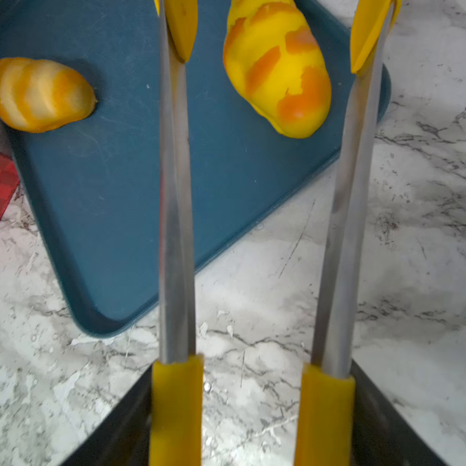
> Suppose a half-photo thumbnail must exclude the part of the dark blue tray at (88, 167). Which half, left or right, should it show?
right
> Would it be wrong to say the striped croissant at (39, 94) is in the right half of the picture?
yes
